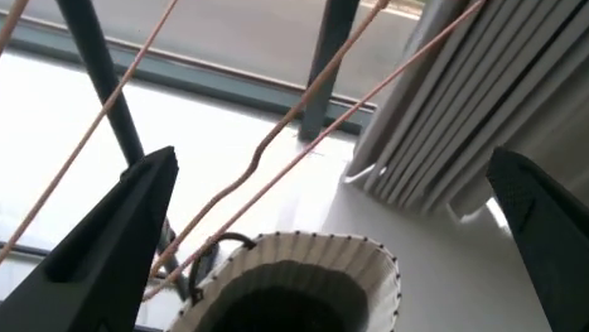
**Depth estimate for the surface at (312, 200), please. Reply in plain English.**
Measured from the camera, the surface at (312, 200) is 49.9 inches away.

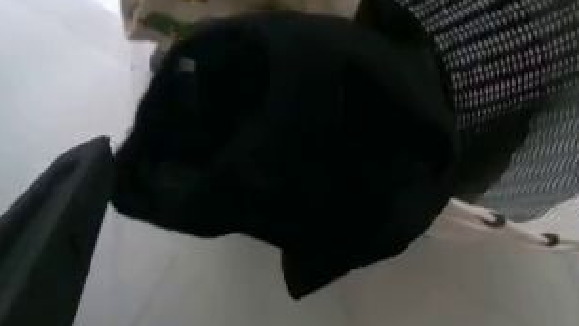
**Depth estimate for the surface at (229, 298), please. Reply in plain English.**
Measured from the camera, the surface at (229, 298) is 29.2 inches away.

